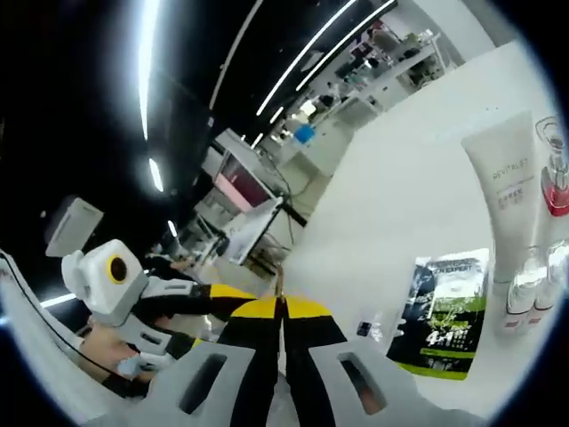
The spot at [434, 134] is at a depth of 0.4 m.
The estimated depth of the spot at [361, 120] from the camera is 1.6 m.
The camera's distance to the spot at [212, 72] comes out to 2.2 m.
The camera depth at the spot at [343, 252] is 0.4 m.
